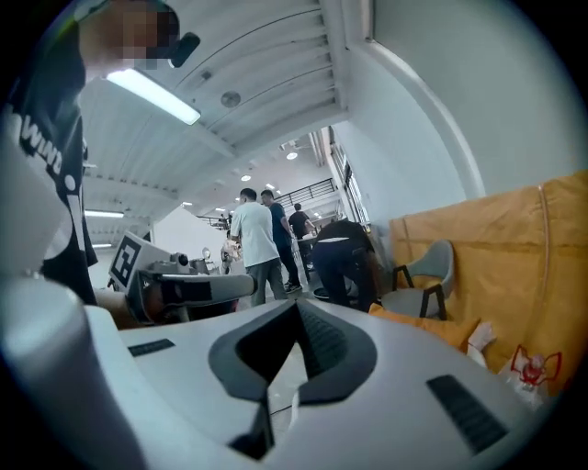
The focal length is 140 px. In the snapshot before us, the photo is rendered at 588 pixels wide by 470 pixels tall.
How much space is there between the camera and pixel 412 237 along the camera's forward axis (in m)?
1.09

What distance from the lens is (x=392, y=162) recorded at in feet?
3.81

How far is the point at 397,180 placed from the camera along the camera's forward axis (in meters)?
1.20

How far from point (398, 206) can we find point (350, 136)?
1.58 m

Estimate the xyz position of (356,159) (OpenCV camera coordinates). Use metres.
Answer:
(1.108, -1.304, 2.242)

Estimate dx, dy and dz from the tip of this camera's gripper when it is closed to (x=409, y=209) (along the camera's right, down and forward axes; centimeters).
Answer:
(111.9, -26.2, 102.9)

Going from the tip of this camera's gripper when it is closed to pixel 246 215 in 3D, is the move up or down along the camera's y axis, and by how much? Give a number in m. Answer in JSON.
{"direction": "up", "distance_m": 0.221}

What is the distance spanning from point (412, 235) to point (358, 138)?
5.253 feet

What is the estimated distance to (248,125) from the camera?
175.6cm

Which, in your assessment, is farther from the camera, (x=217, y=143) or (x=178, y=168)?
(x=178, y=168)

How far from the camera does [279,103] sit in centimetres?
151.6

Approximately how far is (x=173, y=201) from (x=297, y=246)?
307.7cm

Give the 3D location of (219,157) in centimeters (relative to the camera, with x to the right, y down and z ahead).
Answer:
(-141.3, -136.1, 220.5)

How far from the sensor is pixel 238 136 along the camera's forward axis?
1.90 metres

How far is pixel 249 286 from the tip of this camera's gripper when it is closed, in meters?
0.06

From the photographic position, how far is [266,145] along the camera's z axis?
200.4 centimetres

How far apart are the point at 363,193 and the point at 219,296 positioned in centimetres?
295.4

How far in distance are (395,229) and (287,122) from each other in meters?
2.18

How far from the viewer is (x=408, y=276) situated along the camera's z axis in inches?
37.46

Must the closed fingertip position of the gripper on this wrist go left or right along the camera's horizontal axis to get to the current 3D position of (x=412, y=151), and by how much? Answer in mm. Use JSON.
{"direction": "right", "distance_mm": 916}

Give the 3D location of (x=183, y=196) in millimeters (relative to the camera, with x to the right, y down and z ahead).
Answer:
(-2493, -759, 2552)

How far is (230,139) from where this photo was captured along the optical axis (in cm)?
189.5

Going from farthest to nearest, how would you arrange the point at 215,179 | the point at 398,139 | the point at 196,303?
the point at 215,179
the point at 398,139
the point at 196,303

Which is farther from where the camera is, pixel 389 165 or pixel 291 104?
pixel 291 104

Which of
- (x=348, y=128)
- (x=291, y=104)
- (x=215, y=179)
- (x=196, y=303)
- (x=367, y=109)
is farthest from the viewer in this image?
(x=215, y=179)

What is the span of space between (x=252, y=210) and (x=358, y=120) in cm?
183.6
